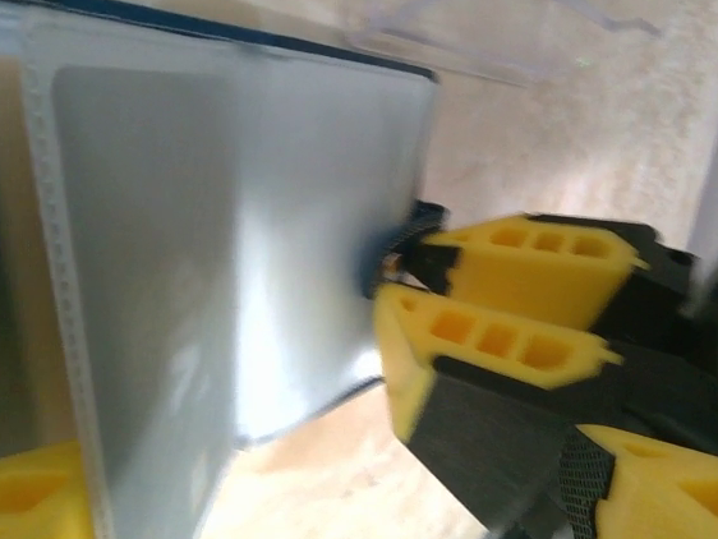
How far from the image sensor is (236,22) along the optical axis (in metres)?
0.106

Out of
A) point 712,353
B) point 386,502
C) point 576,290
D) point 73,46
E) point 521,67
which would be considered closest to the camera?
point 73,46

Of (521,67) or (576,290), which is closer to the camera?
(576,290)

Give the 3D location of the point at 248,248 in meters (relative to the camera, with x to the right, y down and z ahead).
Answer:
(-0.026, -0.005, 0.118)

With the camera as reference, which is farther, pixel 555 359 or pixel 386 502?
pixel 386 502

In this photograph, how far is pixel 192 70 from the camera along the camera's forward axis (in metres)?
0.095

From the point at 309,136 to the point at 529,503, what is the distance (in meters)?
0.102

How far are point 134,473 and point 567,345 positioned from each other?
89 millimetres

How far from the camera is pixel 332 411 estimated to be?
0.170 m

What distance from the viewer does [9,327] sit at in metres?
0.088

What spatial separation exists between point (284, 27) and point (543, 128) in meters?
0.146

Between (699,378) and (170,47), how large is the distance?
0.123 meters

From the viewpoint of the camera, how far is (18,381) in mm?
91

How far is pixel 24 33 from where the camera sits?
7.5cm

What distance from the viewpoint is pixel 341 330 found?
15.5 cm

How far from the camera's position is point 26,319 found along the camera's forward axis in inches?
3.53

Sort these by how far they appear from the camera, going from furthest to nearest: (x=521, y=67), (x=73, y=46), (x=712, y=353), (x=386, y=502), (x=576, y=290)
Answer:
(x=386, y=502)
(x=521, y=67)
(x=576, y=290)
(x=712, y=353)
(x=73, y=46)

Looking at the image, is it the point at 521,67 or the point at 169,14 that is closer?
the point at 169,14

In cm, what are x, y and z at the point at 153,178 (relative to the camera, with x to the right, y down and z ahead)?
(-3.7, -1.7, 9.1)

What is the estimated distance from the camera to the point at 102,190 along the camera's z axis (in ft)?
0.274

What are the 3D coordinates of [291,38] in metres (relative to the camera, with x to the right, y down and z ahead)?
(-0.016, -0.054, 0.116)

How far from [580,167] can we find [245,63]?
216mm

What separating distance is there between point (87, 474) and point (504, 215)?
0.611ft
